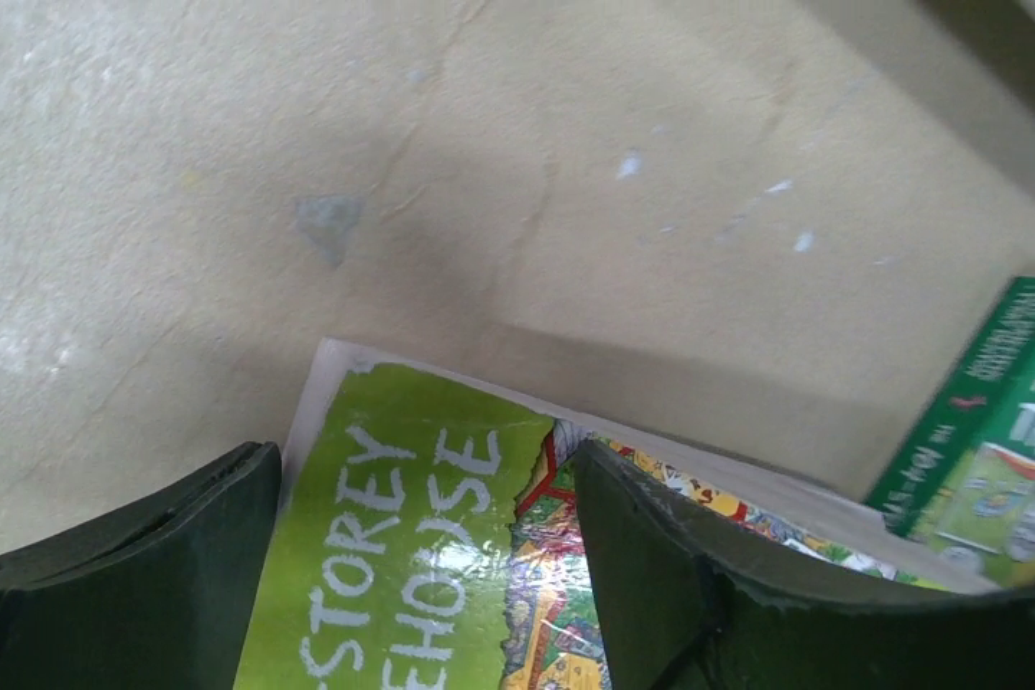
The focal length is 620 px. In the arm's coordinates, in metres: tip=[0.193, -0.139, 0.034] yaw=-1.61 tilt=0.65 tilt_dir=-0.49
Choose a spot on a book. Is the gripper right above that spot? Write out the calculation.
Book: pixel (962, 496)
Spot straight below the gripper: (422, 450)
Offset right in the image ≈ 0.204 m
Offset up in the image ≈ -0.045 m
Image right, in the arm's axes = (cos(yaw), sin(yaw)) = (cos(-1.61), sin(-1.61)) = (-0.039, -0.999)
Image up, in the arm's axes = (-sin(yaw), cos(yaw)) = (0.999, -0.039)
Move = offset right * image right + offset up * image up = 0.204 * (-0.039, -0.999) + (-0.045) * (0.999, -0.039) = (-0.053, -0.202) m
Goal = tip + move = (0.193, -0.139) + (-0.053, -0.202) = (0.140, -0.341) m
Distance to move = sqrt((-0.053)^2 + (-0.202)^2) = 0.209 m
Lined up (within 0.02 m)? 0.209 >= 0.02, so no
